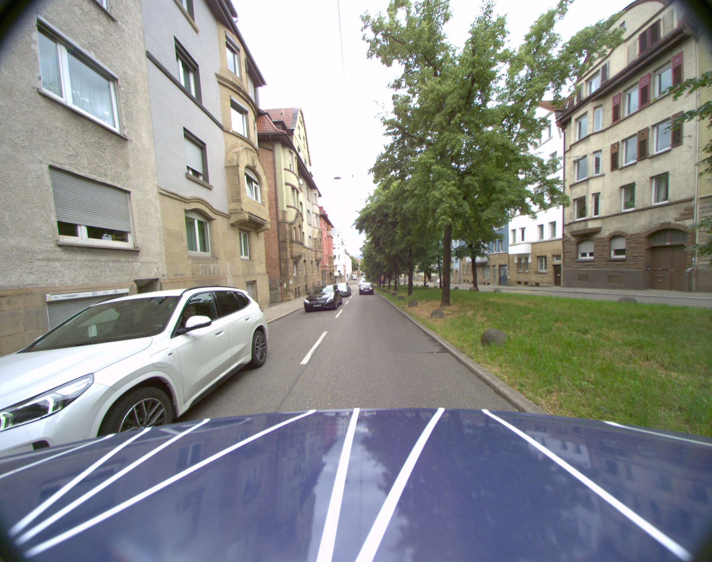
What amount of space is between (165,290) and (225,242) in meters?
4.54

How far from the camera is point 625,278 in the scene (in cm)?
1709

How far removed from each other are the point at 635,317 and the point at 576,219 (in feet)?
68.1

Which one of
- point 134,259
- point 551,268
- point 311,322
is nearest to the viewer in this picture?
point 134,259

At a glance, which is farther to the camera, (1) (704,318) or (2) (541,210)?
(2) (541,210)

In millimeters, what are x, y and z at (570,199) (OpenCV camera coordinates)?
(18555, -7366, 21731)

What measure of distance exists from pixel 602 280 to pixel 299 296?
25.3m

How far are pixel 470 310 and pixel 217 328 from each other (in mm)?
6605

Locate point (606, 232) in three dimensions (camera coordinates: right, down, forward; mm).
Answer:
(18483, -3786, 18544)

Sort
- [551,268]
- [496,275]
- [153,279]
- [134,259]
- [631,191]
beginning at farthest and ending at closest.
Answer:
[496,275], [551,268], [631,191], [153,279], [134,259]

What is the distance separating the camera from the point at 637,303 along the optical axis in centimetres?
608

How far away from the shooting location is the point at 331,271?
49.2 metres

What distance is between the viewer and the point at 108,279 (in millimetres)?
6555

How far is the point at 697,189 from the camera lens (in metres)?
4.23

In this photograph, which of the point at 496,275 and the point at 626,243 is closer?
the point at 626,243

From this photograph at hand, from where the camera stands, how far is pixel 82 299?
19.1 ft

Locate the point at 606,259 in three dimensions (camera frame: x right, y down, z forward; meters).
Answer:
(18.30, -1.81, 18.38)

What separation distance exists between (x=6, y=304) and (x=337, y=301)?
11624mm

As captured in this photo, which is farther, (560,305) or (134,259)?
(134,259)

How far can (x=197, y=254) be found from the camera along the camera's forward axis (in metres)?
10.7

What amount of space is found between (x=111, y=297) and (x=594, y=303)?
1270cm

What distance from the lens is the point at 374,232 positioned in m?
17.6

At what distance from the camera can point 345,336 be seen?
7.53m
